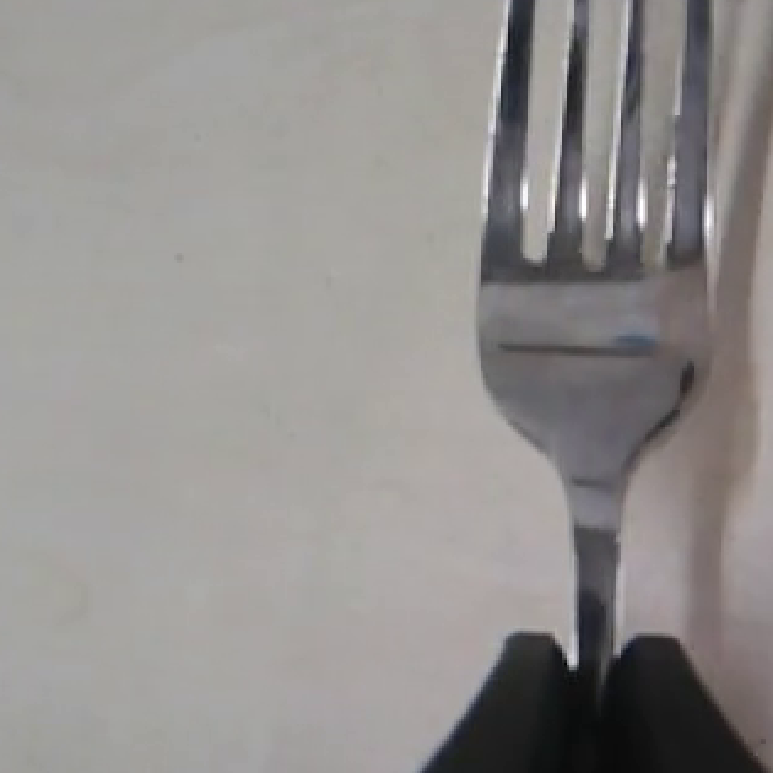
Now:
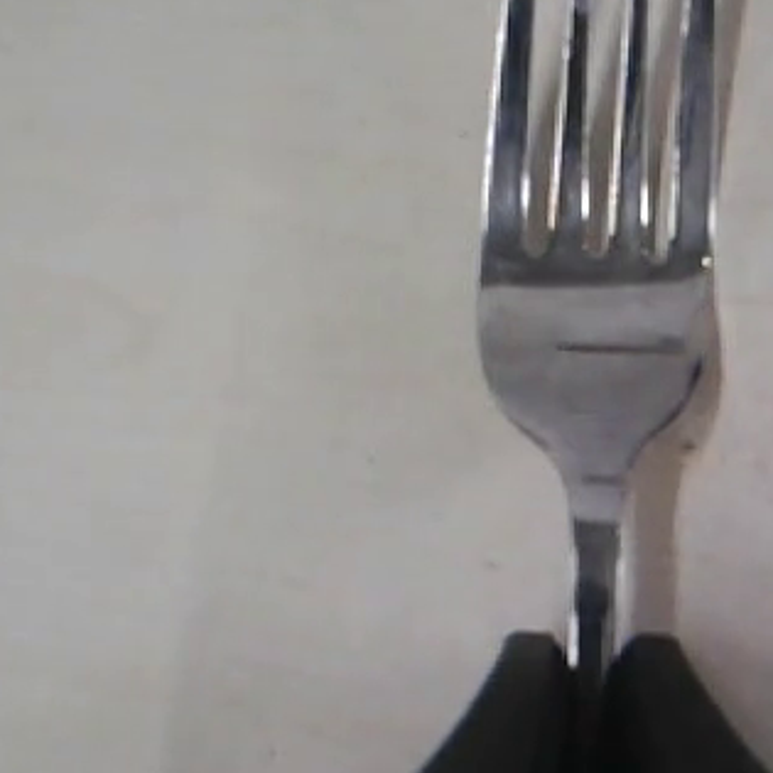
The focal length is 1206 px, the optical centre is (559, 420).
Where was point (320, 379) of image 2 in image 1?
[239, 689]
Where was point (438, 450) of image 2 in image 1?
[338, 761]
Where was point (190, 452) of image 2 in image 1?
[126, 749]
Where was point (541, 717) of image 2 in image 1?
on the gripper
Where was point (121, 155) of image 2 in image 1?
[73, 471]
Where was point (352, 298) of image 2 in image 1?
[268, 616]
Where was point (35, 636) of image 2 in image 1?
out of view
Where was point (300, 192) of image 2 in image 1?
[226, 516]
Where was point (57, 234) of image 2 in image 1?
[16, 539]
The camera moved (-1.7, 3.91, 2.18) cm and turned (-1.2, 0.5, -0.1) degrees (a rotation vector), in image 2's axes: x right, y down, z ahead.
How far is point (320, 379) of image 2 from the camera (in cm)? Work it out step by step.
Same point in image 1: (239, 689)
Lens distortion: small
With the camera's turn undone = (239, 689) rotated by (1.2, -0.5, 0.1) degrees = (229, 663)
Disparity in y = 663 − 379 = 284 px
Pixels from centre = 663 − 420 = 243 px
Depth = (focal length × move down − pixels from centre × move ahead) ÷ disparity = (1206 × 3.91 − 243 × 2.18) ÷ 284 = (4715.46 − 529.74) ÷ 284 = 4185.72 ÷ 284 = 14.7 cm
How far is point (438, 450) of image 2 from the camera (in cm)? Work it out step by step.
Same point in image 1: (338, 761)
Lens distortion: small
With the camera's turn undone = (338, 761) rotated by (1.2, -0.5, 0.1) degrees = (328, 734)
Disparity in y = 734 − 450 = 284 px
Pixels from centre = 734 − 420 = 314 px
Depth = (focal length × move down − pixels from centre × move ahead) ÷ disparity = (1206 × 3.91 − 314 × 2.18) ÷ 284 = (4715.46 − 684.52) ÷ 284 = 4030.94 ÷ 284 = 14.2 cm
